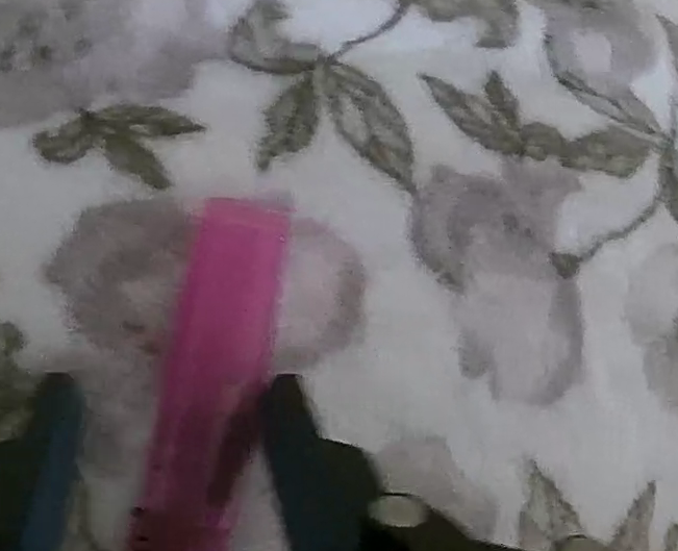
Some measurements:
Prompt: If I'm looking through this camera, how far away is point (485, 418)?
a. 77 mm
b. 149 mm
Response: b. 149 mm

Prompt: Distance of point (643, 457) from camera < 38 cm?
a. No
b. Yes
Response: b. Yes

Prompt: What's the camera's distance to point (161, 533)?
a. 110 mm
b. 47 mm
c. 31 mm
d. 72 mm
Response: a. 110 mm

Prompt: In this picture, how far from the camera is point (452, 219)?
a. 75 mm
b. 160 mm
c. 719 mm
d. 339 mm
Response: b. 160 mm

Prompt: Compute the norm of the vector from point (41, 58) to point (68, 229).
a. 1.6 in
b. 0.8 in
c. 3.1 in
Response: a. 1.6 in

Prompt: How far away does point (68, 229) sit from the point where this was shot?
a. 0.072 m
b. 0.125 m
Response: b. 0.125 m

